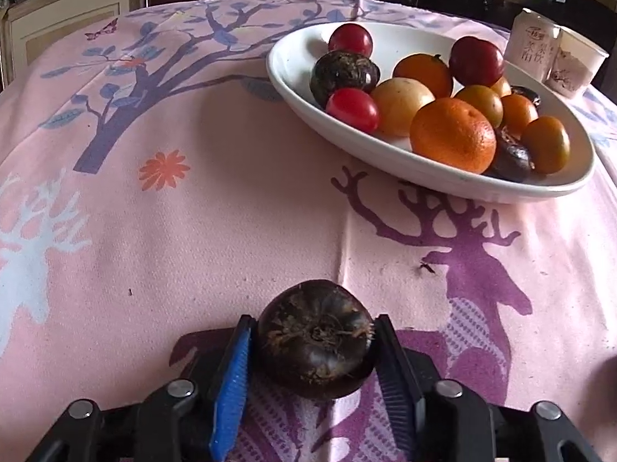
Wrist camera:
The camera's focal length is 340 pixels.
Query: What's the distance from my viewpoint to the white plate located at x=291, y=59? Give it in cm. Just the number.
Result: 23.4
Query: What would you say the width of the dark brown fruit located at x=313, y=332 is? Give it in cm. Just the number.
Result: 4.0
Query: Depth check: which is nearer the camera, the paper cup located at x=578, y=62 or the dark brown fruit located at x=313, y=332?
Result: dark brown fruit
